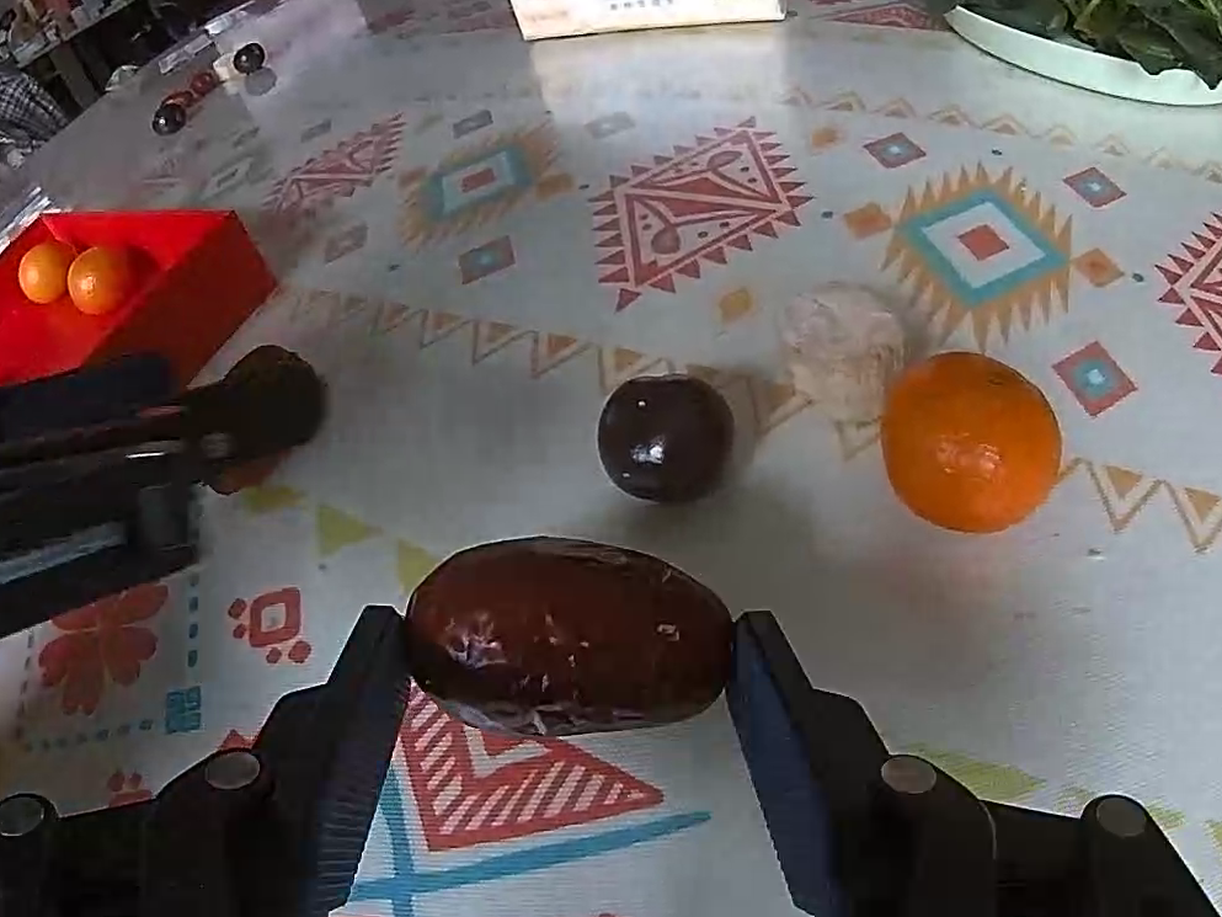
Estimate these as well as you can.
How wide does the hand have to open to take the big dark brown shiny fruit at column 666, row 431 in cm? 2.8
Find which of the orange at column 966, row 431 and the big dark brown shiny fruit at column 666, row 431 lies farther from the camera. big dark brown shiny fruit
